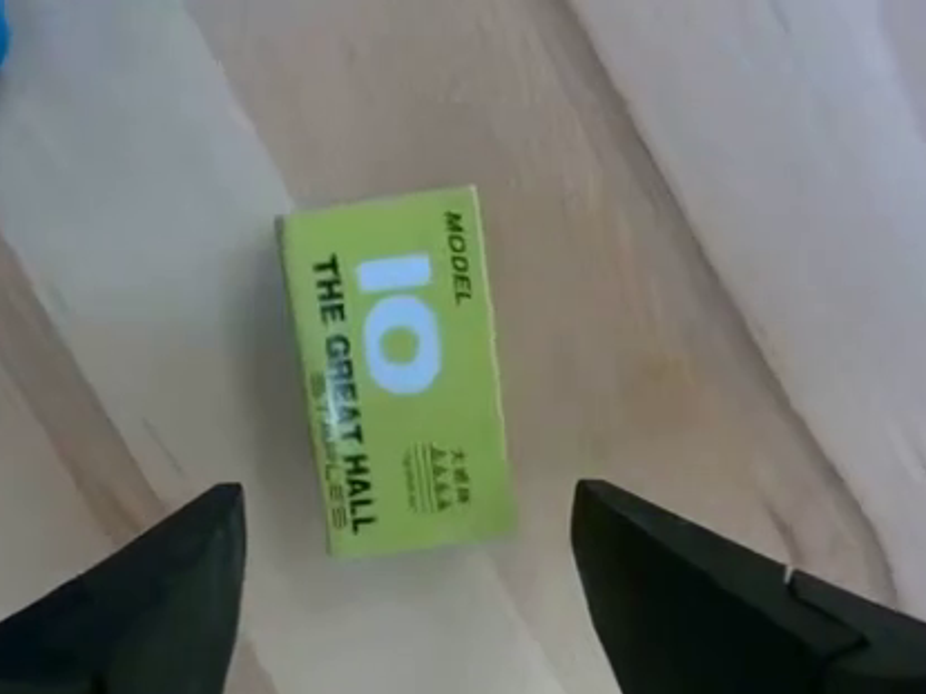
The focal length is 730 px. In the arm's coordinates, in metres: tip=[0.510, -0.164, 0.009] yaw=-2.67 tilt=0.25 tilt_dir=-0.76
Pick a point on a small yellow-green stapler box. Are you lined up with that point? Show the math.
Small yellow-green stapler box: pixel (396, 367)
Where the gripper would land: (429, 518)
Gap right in the picture: about -0.005 m
Gap up in the picture: about 0.023 m
Picture right, in the arm's axes = (cos(yaw), sin(yaw)) = (cos(-2.67), sin(-2.67)) = (-0.891, -0.454)
Picture up, in the arm's axes = (-sin(yaw), cos(yaw)) = (0.454, -0.891)
Move = gap right * picture right + gap up * picture up = -0.005 * (-0.891, -0.454) + 0.023 * (0.454, -0.891) = (0.015, -0.018) m
Goal = tip + move = (0.510, -0.164) + (0.015, -0.018) = (0.525, -0.182) m
Distance to move = sqrt(0.015^2 + (-0.018)^2) = 0.023 m
Lined up (within 0.02 m)? 0.023 >= 0.02, so no
